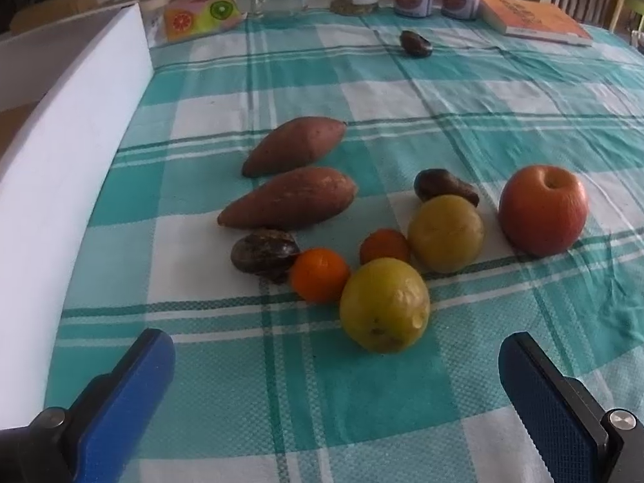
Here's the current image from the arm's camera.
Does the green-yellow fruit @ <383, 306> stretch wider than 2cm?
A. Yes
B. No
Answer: A. Yes
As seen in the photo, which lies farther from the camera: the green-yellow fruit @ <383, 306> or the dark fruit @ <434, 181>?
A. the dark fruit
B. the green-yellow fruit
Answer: A. the dark fruit
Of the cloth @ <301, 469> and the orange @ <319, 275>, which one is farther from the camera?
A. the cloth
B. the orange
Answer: B. the orange
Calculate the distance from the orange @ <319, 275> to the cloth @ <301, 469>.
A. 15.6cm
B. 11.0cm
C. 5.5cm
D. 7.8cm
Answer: B. 11.0cm
